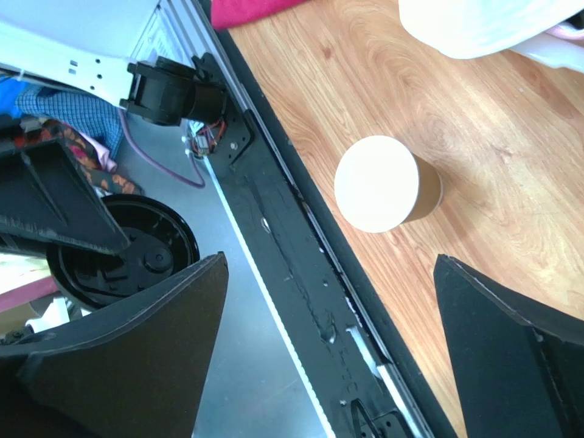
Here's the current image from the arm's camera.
how much distance between gripper fingers and the cup
(Unit: mm) Just the number.
Answer:
213
